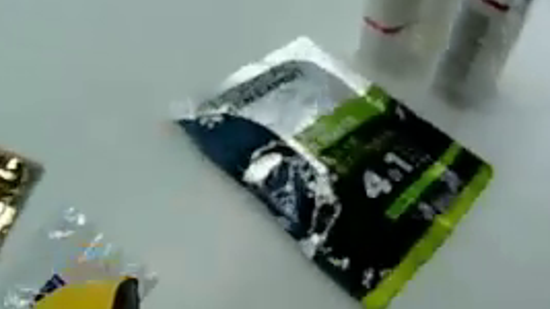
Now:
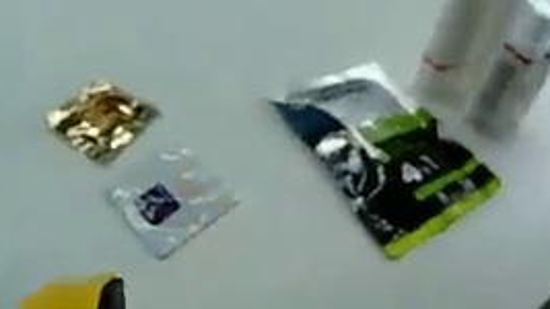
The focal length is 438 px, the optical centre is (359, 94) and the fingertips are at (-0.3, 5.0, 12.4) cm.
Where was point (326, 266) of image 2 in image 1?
out of view
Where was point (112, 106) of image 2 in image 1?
out of view
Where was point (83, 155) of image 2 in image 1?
out of view
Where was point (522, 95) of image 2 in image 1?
[497, 50]
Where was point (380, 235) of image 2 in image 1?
[349, 284]
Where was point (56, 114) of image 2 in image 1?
out of view
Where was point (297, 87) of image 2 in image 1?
[209, 93]
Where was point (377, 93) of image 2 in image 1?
[314, 76]
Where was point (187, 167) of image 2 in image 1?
[85, 242]
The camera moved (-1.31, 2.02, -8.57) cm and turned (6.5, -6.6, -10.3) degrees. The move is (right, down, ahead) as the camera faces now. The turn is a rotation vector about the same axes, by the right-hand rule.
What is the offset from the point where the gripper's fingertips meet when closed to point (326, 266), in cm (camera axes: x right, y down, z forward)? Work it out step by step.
Same point in image 1: out of view, so can't triangulate
Depth ≈ 23.7 cm
Right of the camera ≈ -1.9 cm
Down from the camera ≈ 9.9 cm
Offset = (right, down, depth) − fingertips = (-1.9, 9.9, 23.7) − (-0.3, 5.0, 12.4) = (-1.6, 4.9, 11.3) cm
Between the fingers? no
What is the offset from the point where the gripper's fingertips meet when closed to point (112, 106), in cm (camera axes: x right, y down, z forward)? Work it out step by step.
Same point in image 1: out of view, so can't triangulate
Depth ≈ 28.0 cm
Right of the camera ≈ -17.9 cm
Down from the camera ≈ 0.9 cm
Offset = (right, down, depth) − fingertips = (-17.9, 0.9, 28.0) − (-0.3, 5.0, 12.4) = (-17.6, -4.1, 15.6) cm
Between the fingers? no
